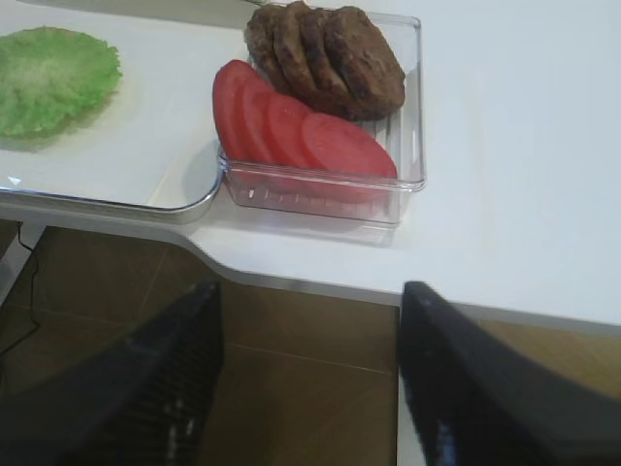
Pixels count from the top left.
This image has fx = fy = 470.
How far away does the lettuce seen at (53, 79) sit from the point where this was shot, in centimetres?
37.3cm

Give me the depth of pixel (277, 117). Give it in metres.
0.312m

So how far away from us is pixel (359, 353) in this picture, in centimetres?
103.9cm

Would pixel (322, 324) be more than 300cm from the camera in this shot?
no

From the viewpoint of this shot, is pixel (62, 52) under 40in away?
yes

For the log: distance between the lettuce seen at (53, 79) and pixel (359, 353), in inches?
33.0in

